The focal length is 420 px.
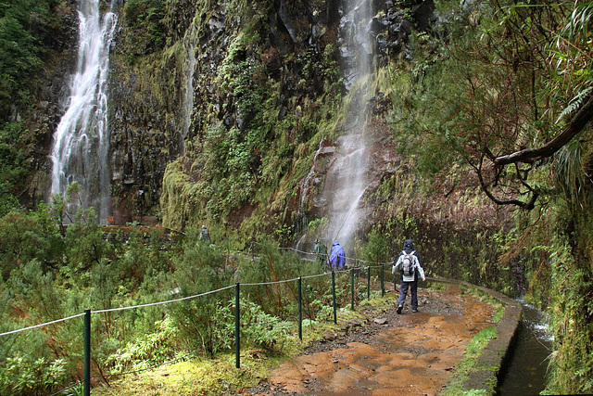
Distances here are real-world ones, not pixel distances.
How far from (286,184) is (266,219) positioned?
190 cm

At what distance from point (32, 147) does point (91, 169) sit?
229 inches

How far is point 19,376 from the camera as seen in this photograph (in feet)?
12.5

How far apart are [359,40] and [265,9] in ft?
20.6

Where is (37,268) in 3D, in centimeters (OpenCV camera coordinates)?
(-462, 126, 750)

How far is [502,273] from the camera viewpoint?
34.6 feet

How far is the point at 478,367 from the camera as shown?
201 inches

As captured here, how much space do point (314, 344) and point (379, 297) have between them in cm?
424

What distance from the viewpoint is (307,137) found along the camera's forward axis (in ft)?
68.3

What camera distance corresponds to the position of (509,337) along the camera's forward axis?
6.42 metres

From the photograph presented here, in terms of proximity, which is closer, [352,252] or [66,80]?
[352,252]

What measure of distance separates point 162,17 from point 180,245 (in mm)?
28442

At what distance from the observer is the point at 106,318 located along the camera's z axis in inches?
224

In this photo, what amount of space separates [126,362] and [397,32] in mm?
17513

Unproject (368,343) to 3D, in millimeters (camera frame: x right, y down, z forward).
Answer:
(1126, 2281, 6594)

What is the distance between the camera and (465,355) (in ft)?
18.8

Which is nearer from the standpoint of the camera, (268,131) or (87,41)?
(268,131)

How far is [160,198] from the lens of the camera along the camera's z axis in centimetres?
2866

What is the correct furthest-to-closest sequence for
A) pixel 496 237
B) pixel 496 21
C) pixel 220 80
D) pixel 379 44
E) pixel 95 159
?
pixel 95 159 → pixel 220 80 → pixel 379 44 → pixel 496 237 → pixel 496 21

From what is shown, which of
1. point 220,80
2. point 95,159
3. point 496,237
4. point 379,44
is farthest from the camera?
point 95,159

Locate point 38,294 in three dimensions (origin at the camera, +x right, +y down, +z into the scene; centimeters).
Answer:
(-358, 134, 583)

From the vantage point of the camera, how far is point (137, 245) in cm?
1167

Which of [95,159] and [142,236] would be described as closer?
[142,236]
